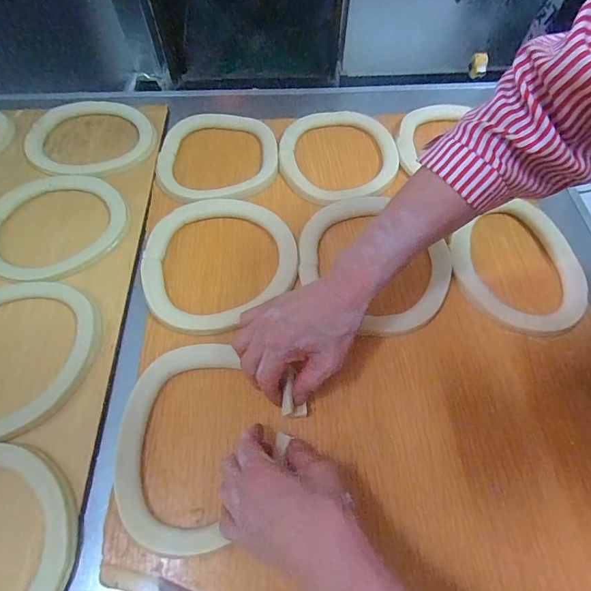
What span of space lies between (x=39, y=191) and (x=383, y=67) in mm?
1955

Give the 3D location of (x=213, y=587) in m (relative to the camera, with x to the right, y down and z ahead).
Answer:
(-0.063, 0.226, 0.315)

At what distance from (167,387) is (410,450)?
0.24 m

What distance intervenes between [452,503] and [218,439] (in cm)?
21.5

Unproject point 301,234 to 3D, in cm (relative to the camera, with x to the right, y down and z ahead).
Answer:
(0.8, -7.4, 47.3)

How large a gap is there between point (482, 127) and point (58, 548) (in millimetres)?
482

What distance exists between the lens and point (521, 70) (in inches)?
11.44

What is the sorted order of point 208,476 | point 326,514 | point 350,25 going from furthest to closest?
1. point 350,25
2. point 208,476
3. point 326,514

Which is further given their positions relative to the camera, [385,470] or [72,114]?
[72,114]

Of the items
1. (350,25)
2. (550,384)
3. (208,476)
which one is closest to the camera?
(208,476)

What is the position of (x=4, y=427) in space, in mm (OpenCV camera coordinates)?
(-269, 121, 368)

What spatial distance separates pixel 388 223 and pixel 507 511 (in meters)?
0.27

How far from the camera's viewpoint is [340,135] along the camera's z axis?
583mm

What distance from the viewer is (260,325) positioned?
342mm

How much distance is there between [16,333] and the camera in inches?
16.43

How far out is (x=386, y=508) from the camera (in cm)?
34.6

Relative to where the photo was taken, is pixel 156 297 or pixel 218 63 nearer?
pixel 156 297

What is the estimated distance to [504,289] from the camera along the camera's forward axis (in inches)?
17.41

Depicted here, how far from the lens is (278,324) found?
326 mm

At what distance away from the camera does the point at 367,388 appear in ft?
1.29

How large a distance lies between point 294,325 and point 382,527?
18.5cm

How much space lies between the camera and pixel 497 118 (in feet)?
1.00

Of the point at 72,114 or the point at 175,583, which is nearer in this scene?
the point at 175,583
